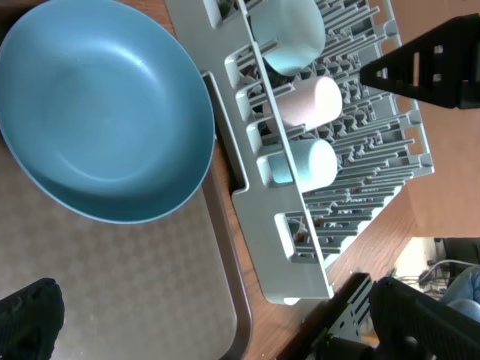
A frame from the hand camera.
<question>Do you know how far the fingertips are from the whitish pale-blue bowl located at [104, 105] (m)? Digits only.</question>
<answer>0.274</answer>
